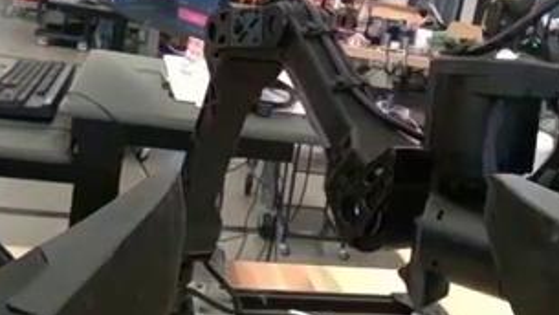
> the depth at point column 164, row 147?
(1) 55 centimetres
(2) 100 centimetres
2
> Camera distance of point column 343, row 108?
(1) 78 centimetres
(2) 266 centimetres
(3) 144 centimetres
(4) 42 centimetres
4
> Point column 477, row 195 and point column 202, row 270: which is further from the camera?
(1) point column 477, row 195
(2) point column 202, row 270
2
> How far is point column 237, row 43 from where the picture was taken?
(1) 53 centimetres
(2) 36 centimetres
1
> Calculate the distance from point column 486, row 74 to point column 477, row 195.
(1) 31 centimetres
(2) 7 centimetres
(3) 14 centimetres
2
